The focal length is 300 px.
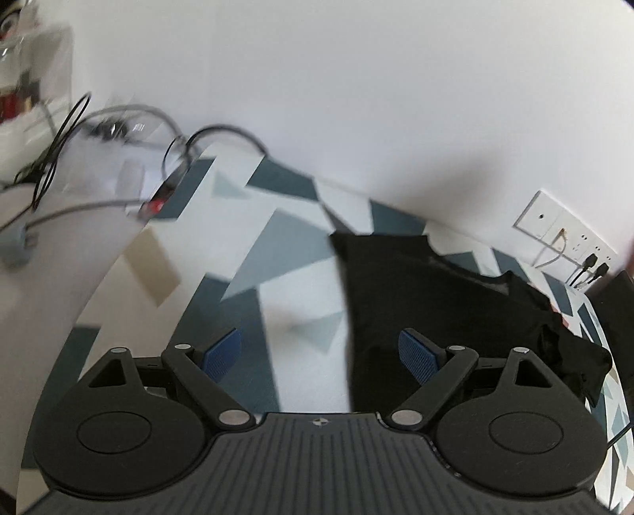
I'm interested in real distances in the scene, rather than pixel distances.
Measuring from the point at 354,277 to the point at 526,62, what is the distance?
402 millimetres

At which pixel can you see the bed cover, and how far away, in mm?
(277,246), 340 mm

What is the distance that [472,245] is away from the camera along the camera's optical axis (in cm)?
48.2

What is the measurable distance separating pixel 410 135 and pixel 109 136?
1.563 feet

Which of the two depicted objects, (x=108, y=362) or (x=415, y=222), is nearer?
(x=108, y=362)

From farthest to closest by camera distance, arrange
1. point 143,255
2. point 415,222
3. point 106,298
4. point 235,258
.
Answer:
point 415,222, point 235,258, point 143,255, point 106,298

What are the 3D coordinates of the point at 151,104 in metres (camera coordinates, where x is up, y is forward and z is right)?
(0.262, 0.381, -0.277)

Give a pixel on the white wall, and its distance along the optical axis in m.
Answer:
(356, 99), 0.370 m

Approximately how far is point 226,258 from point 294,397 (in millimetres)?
162

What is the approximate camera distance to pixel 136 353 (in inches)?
8.04

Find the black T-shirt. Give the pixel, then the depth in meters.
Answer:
(443, 309), 0.332 meters

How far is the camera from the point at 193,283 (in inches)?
10.73

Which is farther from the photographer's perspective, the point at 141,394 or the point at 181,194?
the point at 181,194

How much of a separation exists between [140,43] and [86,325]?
1.384 ft

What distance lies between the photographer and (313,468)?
0.147 ft

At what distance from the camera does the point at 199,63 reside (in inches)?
13.40

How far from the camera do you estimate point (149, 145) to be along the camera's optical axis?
16.07 inches

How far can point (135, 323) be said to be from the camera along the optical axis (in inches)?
8.65

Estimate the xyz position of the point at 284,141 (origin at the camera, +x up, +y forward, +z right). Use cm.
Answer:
(18.6, 42.7, -5.3)

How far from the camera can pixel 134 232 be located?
279 millimetres
